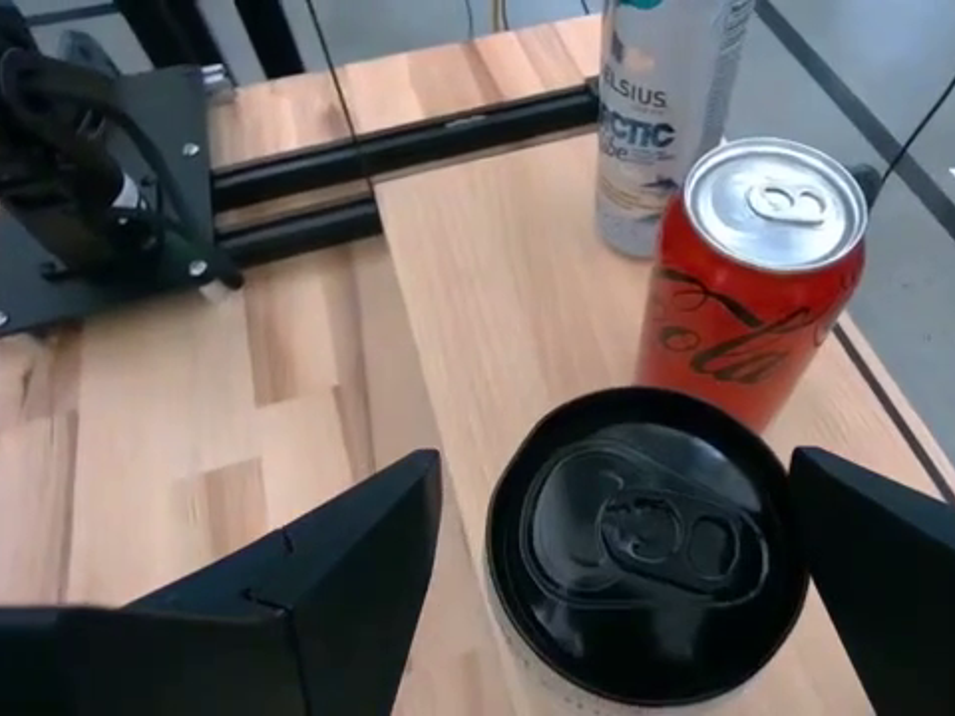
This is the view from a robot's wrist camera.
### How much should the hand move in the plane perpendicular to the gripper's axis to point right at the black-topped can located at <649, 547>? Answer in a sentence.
Aiming the tool tip at the black-topped can located at <649, 547> without moving forward requires 0.1 inches right and 0.5 inches down.

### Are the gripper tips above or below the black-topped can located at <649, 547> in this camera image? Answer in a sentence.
The gripper tips appear above the black-topped can located at <649, 547> in the camera image.

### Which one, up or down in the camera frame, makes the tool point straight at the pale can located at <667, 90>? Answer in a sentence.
To point straight at the pale can located at <667, 90>, the robot's hand shifts in its camera picture up.

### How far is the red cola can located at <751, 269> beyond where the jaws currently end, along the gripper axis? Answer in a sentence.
Measured along the approach axis, the fingertips are short of the red cola can located at <751, 269> by 3.5 inches.

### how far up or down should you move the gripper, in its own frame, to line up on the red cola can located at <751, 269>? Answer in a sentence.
In the gripper frame, the red cola can located at <751, 269>'s up/down displacement from the approach line is 0.6 inches up.

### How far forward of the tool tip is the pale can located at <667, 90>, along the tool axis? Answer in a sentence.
The axial distance from the jaws to the pale can located at <667, 90> is 6.9 inches.

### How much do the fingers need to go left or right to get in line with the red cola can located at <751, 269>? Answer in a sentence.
Compared with the fingertips, the red cola can located at <751, 269> sits off to the side by 1.7 inches right.

